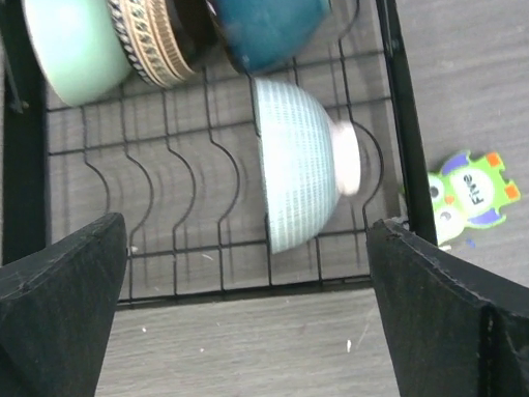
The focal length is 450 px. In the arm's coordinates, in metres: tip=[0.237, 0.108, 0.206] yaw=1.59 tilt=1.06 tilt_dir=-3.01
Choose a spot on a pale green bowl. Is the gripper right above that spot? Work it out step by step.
Pale green bowl: pixel (72, 36)
Going straight down, the gripper lands at: (287, 239)
Error right in the picture ≈ -0.132 m
Error up in the picture ≈ 0.129 m
Picture right, in the arm's axes = (cos(yaw), sin(yaw)) = (cos(1.59), sin(1.59)) = (-0.019, 1.000)
Picture up, in the arm's axes = (-sin(yaw), cos(yaw)) = (-1.000, -0.019)
Move = error right × picture right + error up × picture up = -0.132 × (-0.019, 1.000) + 0.129 × (-1.000, -0.019) = (-0.126, -0.134) m
Target = tip + move = (0.237, 0.108) + (-0.126, -0.134) = (0.111, -0.026) m
Length of the move = √((-0.126)² + (-0.134)²) = 0.184 m
Lined up (within 0.02 m)? 0.184 ≥ 0.02, so no
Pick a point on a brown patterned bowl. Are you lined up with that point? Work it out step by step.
Brown patterned bowl: pixel (162, 19)
Going straight down, the gripper lands at: (287, 239)
Error right in the picture ≈ -0.072 m
Error up in the picture ≈ 0.134 m
Picture right, in the arm's axes = (cos(yaw), sin(yaw)) = (cos(1.59), sin(1.59)) = (-0.019, 1.000)
Picture up, in the arm's axes = (-sin(yaw), cos(yaw)) = (-1.000, -0.019)
Move = error right × picture right + error up × picture up = -0.072 × (-0.019, 1.000) + 0.134 × (-1.000, -0.019) = (-0.133, -0.075) m
Target = tip + move = (0.237, 0.108) + (-0.133, -0.075) = (0.104, 0.033) m
Length of the move = √((-0.133)² + (-0.075)²) = 0.153 m
Lined up (within 0.02 m)? 0.153 ≥ 0.02, so no
